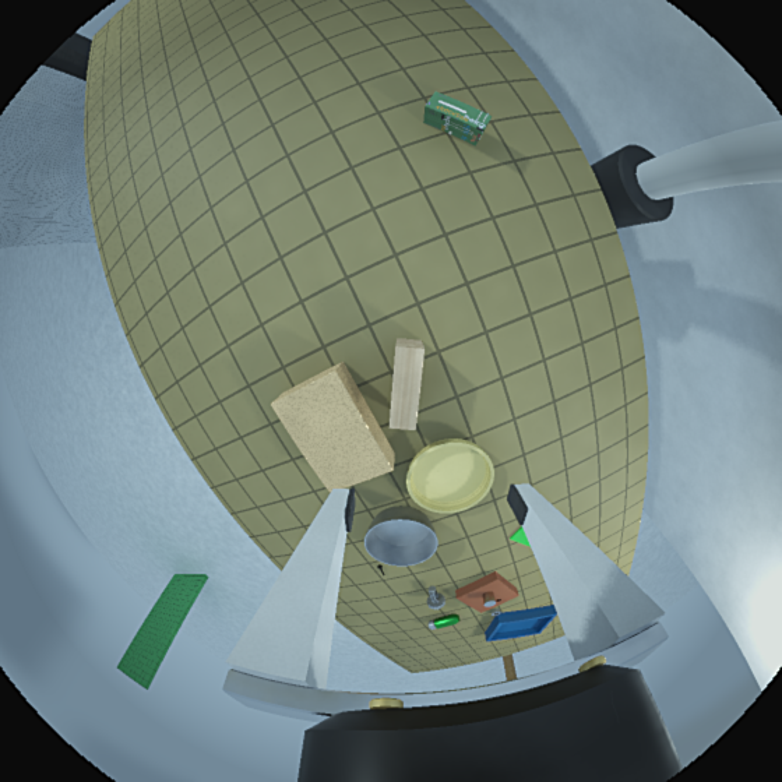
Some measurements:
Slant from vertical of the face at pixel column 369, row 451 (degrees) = 90
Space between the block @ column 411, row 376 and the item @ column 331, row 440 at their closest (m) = 0.019
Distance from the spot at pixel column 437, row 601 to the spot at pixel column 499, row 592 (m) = 0.096
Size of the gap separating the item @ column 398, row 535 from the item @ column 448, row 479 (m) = 0.012
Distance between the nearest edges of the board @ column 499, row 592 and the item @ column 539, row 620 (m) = 0.057
